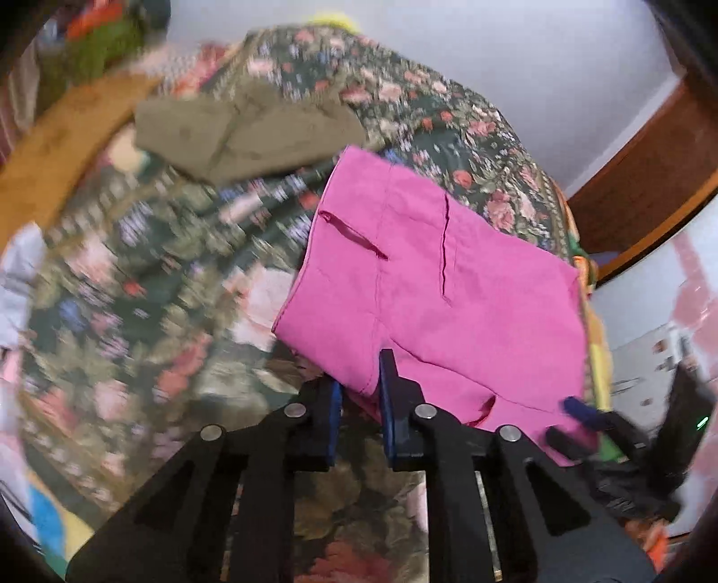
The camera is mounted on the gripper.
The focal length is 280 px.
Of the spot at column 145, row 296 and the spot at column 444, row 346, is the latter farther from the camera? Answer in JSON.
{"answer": false}
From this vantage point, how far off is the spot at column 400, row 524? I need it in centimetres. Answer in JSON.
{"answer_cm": 9.3}
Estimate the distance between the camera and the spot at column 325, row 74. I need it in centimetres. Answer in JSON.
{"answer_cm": 40.5}
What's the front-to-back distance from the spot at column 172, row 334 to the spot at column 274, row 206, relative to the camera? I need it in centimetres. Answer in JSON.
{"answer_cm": 4.4}
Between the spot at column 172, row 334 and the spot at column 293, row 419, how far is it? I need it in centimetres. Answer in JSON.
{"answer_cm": 14.6}
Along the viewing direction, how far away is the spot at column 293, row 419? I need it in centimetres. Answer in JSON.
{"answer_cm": 7.4}
